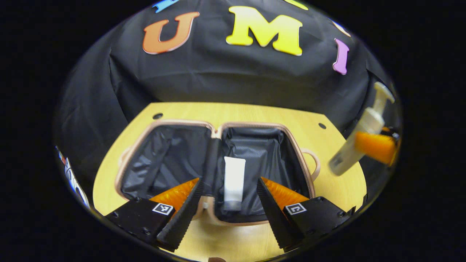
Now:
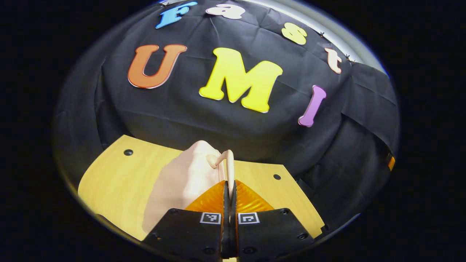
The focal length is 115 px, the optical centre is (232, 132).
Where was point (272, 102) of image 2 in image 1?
[303, 47]
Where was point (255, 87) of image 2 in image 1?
[282, 33]
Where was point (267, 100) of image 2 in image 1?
[298, 44]
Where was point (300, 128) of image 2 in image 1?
[336, 74]
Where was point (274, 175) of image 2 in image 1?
[319, 124]
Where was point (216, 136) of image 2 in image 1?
[253, 82]
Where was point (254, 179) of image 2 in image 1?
[301, 128]
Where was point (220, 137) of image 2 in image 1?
[258, 82]
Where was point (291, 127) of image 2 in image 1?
[328, 71]
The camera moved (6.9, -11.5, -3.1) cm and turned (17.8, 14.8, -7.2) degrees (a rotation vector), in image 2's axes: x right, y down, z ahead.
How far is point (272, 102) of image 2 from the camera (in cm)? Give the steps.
Same point in image 1: (303, 47)
Lens distortion: too large to triangulate
Estimated depth ~ 50.8 cm
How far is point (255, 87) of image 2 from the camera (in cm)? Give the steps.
Same point in image 1: (282, 33)
Lens distortion: too large to triangulate
Estimated depth ~ 46.8 cm
